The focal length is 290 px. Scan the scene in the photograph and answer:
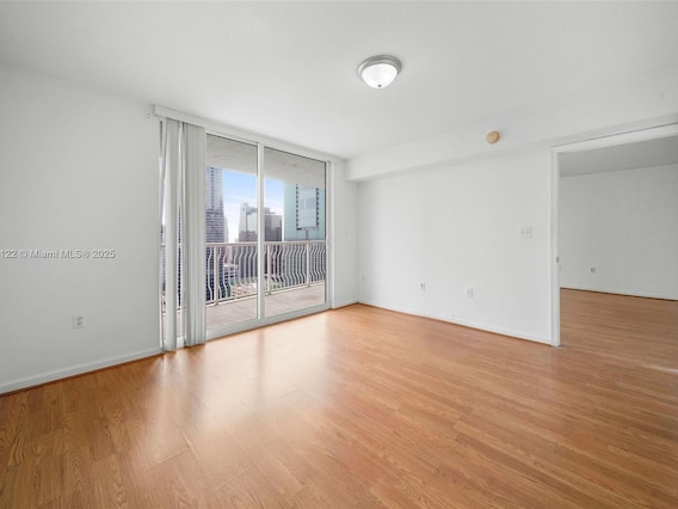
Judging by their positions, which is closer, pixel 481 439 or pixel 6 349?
pixel 481 439

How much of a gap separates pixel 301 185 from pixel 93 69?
2671 millimetres

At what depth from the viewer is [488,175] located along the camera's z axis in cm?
362

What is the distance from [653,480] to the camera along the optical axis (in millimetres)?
1362

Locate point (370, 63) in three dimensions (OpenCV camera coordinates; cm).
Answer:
(24, -142, 215)

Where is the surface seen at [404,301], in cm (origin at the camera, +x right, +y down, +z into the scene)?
(105, 76, 462)

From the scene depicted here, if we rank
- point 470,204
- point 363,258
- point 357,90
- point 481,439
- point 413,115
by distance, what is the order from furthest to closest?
1. point 363,258
2. point 470,204
3. point 413,115
4. point 357,90
5. point 481,439

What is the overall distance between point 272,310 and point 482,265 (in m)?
3.10

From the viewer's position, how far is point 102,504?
131cm

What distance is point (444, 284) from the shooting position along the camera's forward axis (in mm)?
4110

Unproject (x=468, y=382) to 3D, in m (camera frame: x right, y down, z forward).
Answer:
(1.06, 1.05, 2.34)

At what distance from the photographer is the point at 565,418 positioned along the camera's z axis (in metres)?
1.86

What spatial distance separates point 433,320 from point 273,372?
8.19ft

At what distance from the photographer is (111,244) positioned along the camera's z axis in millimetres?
2722

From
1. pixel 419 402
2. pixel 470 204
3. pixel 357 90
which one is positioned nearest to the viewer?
pixel 419 402

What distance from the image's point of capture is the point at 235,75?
2391mm

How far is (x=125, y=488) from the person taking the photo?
4.57 ft

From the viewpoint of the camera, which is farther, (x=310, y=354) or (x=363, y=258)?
(x=363, y=258)

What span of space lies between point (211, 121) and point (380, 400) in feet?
10.9

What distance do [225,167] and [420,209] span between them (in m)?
2.80

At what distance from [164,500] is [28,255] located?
227 cm

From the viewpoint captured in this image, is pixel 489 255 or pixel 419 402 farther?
pixel 489 255

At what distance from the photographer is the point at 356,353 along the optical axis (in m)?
3.00
